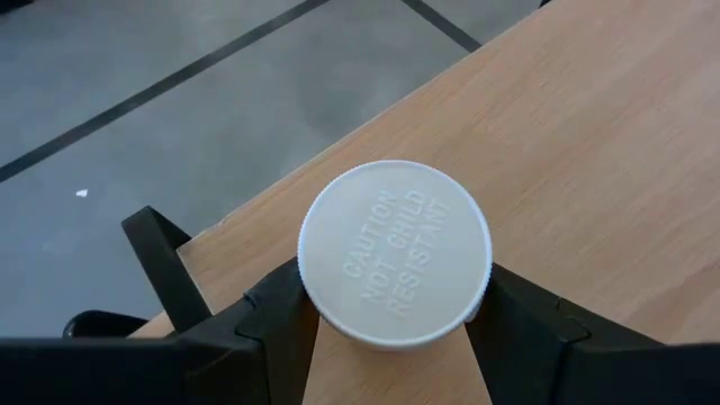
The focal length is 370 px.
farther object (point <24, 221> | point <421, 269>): point <24, 221>
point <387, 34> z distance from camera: 1.61 meters
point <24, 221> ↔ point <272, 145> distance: 0.97 meters
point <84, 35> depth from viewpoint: 1.74 meters
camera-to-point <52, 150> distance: 1.45 meters
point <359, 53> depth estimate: 1.57 meters
